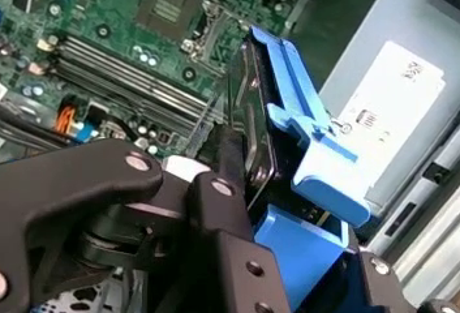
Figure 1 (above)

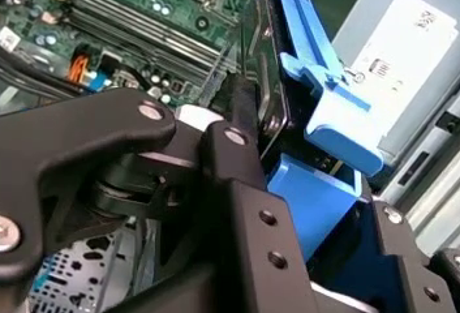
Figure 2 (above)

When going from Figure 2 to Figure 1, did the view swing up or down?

Up.

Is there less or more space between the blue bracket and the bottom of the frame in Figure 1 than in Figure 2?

Less.

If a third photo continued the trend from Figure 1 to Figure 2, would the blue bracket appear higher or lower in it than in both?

Higher.

